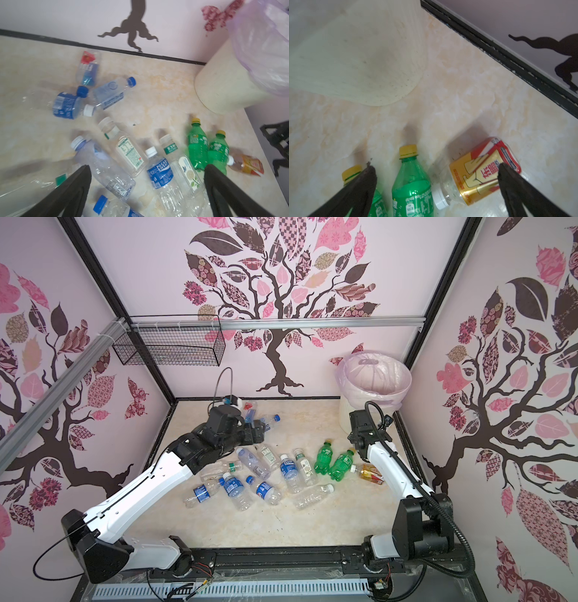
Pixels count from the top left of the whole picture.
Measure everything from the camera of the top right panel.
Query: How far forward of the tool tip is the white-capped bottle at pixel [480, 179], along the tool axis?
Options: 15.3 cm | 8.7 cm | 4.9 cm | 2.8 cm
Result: 4.9 cm
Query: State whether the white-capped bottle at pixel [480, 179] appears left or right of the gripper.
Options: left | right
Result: right
